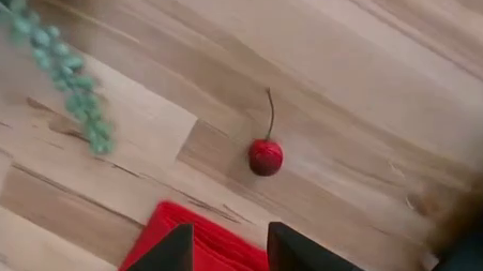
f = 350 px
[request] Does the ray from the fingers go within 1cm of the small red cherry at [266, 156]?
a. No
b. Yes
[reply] a
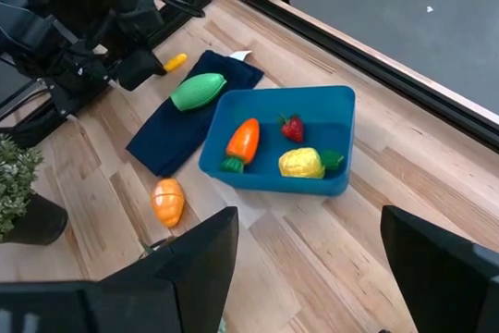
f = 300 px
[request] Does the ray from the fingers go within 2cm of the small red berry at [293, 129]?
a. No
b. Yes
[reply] a
